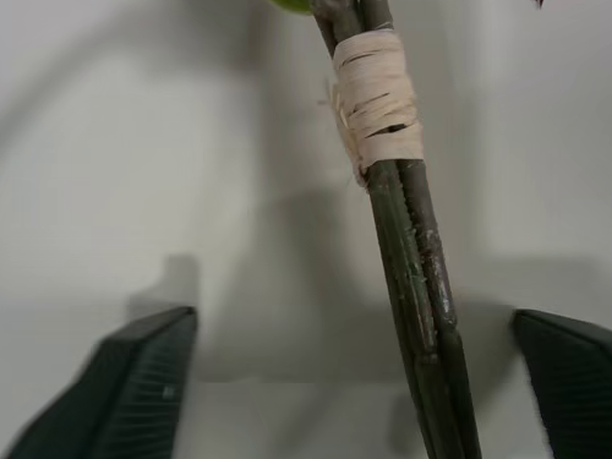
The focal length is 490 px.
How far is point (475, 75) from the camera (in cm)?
10.5
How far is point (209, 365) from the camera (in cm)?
10.8
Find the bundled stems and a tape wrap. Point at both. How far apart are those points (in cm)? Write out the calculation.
Bundled stems: pixel (422, 321), depth ≈ 8.5 cm
Tape wrap: pixel (376, 104), depth ≈ 8.3 cm
Gap in the image plane ≈ 3.8 cm
Depth gap = 8.5 − 8.3 = 0.2 cm
Distance = √(gap in the image plane² + depth gap²) = √(3.8² + 0.2²) = 3.8 cm
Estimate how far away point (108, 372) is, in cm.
6.9
